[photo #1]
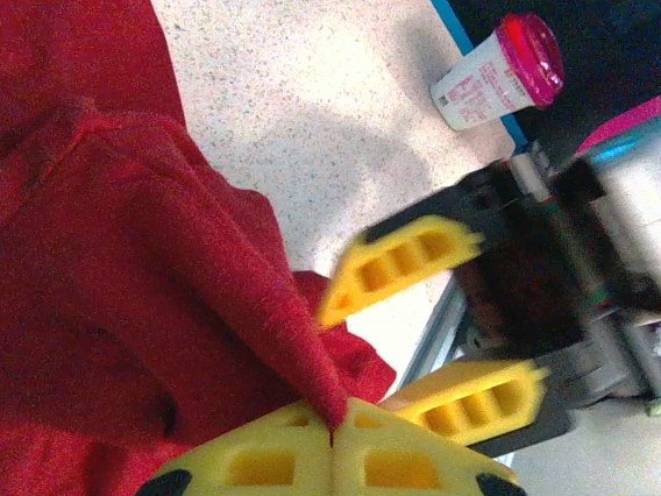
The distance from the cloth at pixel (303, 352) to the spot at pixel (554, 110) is 68.0 cm.
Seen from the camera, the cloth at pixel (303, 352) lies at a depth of 8.3 cm.
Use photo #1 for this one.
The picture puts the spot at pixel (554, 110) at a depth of 64.3 cm.
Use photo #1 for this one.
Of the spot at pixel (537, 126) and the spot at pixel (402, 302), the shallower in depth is the spot at pixel (402, 302).
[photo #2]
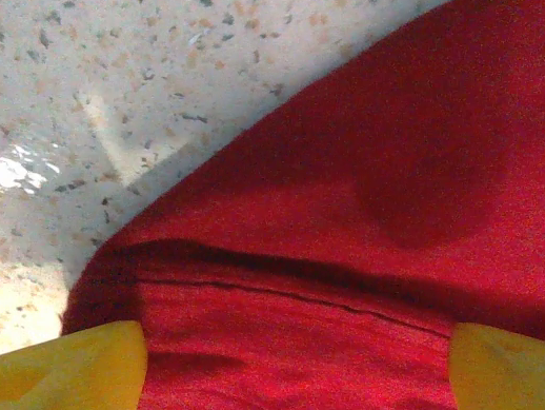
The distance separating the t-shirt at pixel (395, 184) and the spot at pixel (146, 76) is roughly 6.5 cm.
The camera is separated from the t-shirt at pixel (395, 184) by 10.2 cm.
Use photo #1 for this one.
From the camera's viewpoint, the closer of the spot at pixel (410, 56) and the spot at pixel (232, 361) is the spot at pixel (232, 361).
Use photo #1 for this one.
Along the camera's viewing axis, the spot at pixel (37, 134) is 17.3 cm out.
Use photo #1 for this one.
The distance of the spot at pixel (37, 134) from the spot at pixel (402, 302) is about 27.5 cm.
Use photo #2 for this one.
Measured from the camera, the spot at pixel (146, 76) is 9.5 cm away.
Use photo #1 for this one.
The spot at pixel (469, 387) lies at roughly 14.8 cm from the camera.
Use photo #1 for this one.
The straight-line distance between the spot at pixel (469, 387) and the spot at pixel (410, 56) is 43.6 cm.
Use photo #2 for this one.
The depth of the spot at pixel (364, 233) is 10.6 cm.
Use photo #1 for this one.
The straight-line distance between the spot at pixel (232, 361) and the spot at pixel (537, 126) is 68.0 cm.
